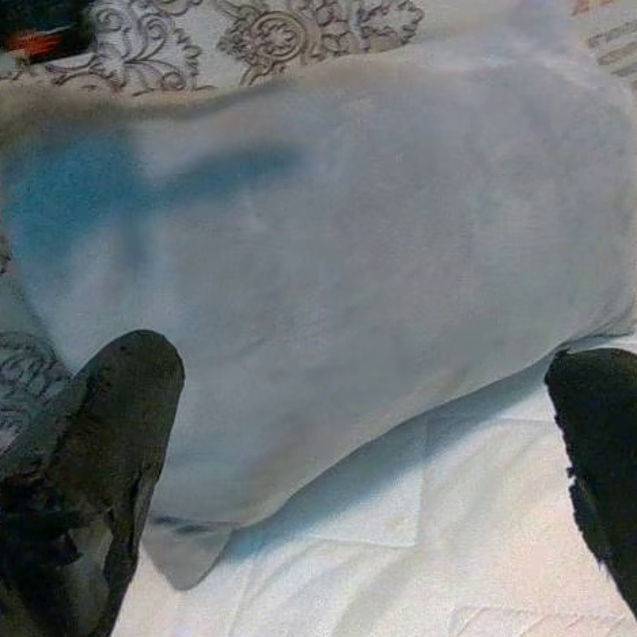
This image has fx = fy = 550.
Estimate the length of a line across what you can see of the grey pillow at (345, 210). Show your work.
Real size ≈ 34.8 cm
Opposite edges: (57, 348), (615, 81)
Size in pixels = √((615 - 57)² + (348 - 81)²) = 619 px
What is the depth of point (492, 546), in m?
0.285
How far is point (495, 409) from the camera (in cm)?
36.1
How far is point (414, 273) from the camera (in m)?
0.291
